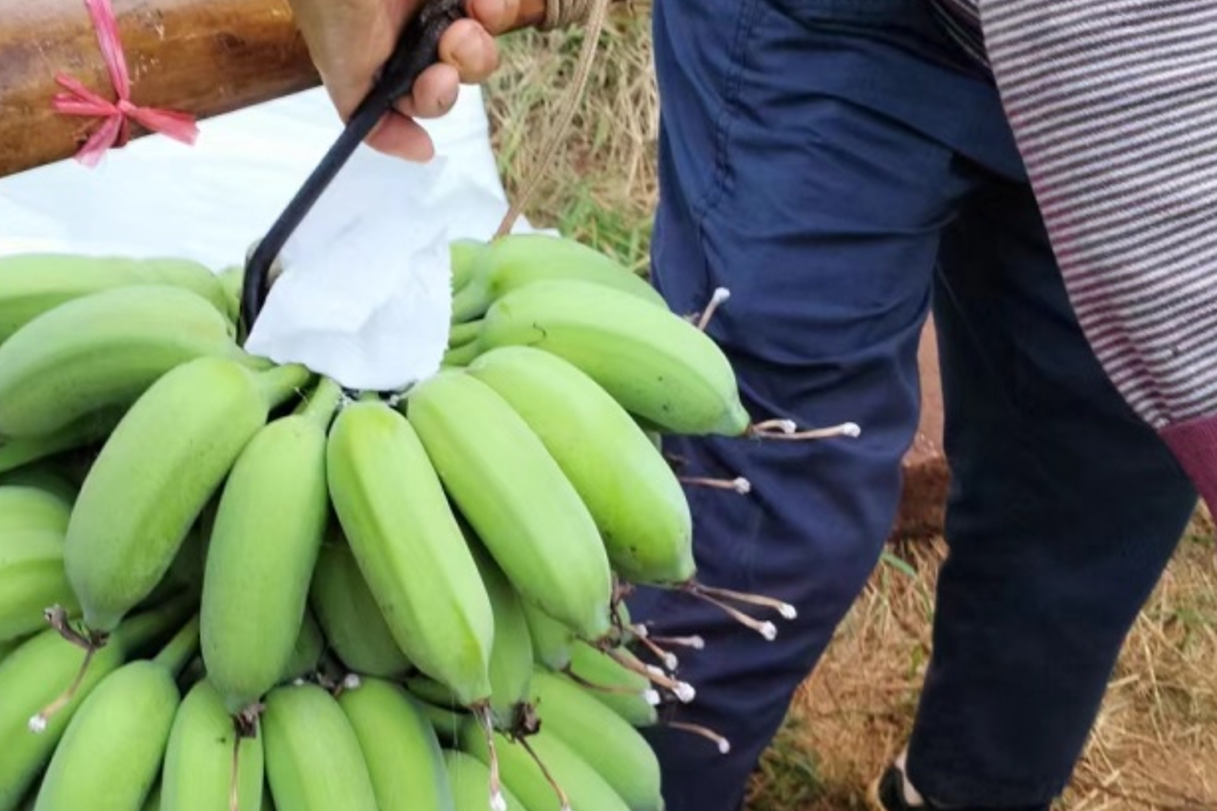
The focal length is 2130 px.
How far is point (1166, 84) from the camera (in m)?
0.917
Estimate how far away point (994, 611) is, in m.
1.470
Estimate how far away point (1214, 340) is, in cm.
94.8
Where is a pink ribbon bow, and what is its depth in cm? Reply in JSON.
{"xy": [119, 70], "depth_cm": 100.8}
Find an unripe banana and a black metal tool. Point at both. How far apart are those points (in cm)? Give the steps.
Unripe banana: at (264, 554), depth ~ 76.7 cm
Black metal tool: at (361, 127), depth ~ 84.2 cm
Gap in the image plane ~ 17.6 cm
Depth gap = 84.2 - 76.7 = 7.5 cm
Distance = sqrt(gap in the image plane**2 + depth gap**2) = sqrt(17.6**2 + 7.5**2) = 19.1 cm
